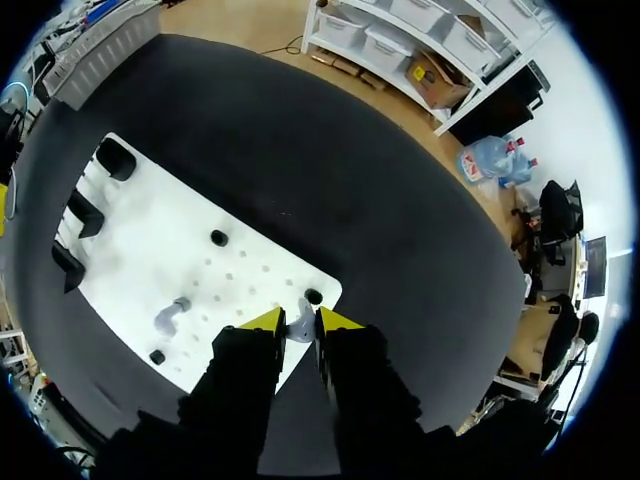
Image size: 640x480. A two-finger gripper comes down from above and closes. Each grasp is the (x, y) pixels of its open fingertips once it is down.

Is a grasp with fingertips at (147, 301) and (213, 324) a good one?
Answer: Yes

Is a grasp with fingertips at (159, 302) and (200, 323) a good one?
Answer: Yes

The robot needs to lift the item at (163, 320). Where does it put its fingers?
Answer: [[158, 308], [197, 317]]

